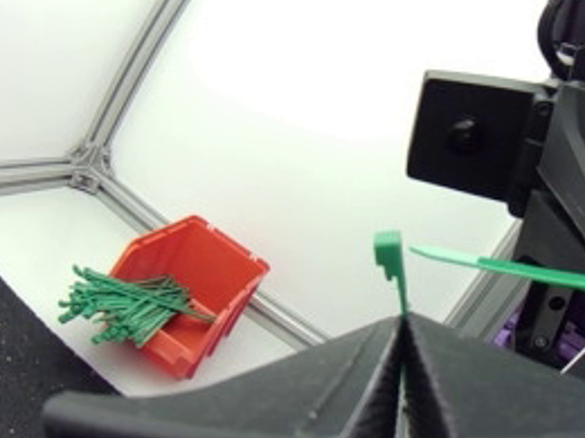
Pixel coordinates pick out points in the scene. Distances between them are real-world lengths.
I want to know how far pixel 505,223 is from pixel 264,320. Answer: It's about 42.6cm.
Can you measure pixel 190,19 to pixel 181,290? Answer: The distance is about 46.5cm.
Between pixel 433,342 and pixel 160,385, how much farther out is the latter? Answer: The gap is 50.2cm.
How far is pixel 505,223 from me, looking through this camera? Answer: 75.1cm from the camera.
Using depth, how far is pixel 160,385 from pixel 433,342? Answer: Best guess: 56.5cm.
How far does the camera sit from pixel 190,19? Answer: Its depth is about 84.8cm.
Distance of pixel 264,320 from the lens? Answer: Looks like 85.1cm.
